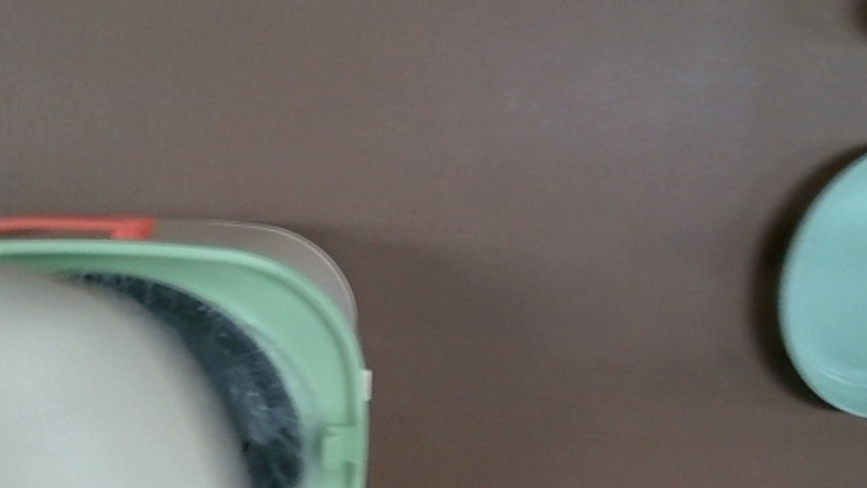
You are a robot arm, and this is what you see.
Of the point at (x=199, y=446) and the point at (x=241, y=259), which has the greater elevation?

point at (x=199, y=446)

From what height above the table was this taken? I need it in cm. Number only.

41.4

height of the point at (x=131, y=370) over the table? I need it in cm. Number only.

19.6

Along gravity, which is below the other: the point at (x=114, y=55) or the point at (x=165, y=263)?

point at (x=114, y=55)

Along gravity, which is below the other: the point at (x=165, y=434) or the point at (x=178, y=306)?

point at (x=178, y=306)

